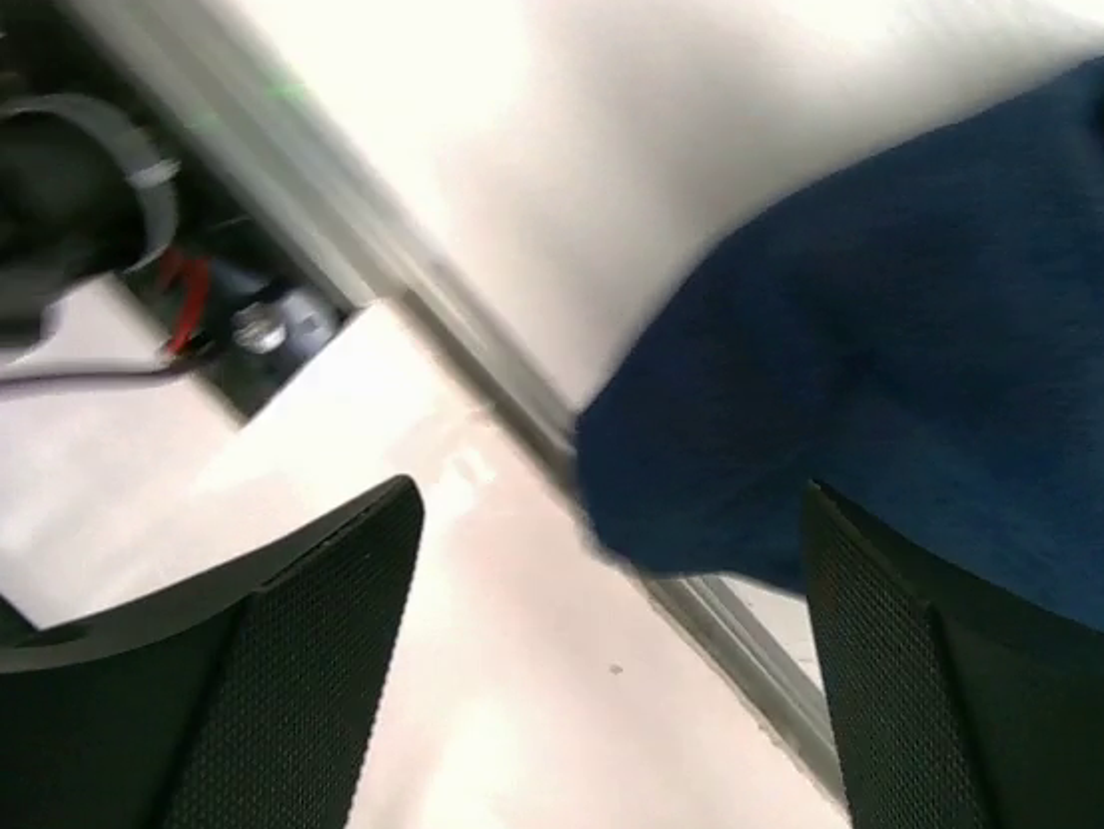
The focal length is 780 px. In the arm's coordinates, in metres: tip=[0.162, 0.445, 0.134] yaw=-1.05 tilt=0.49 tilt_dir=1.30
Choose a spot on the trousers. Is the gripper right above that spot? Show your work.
Trousers: at (979, 328)
Going straight down, the gripper lands at: (708, 334)
Error right in the picture: about 0.065 m
Error up in the picture: about 0.009 m
Picture right, in the arm's axes = (cos(yaw), sin(yaw)) = (cos(-1.05), sin(-1.05)) = (0.498, -0.867)
Picture up, in the arm's axes = (-sin(yaw), cos(yaw)) = (0.867, 0.498)
Move = error right * picture right + error up * picture up = 0.065 * (0.498, -0.867) + 0.009 * (0.867, 0.498) = (0.040, -0.052) m
New position = tip + move = (0.162, 0.445) + (0.040, -0.052) = (0.202, 0.393) m
Distance to move = sqrt(0.040^2 + (-0.052)^2) = 0.066 m
Lined up (within 0.02 m)? 0.066 >= 0.02, so no
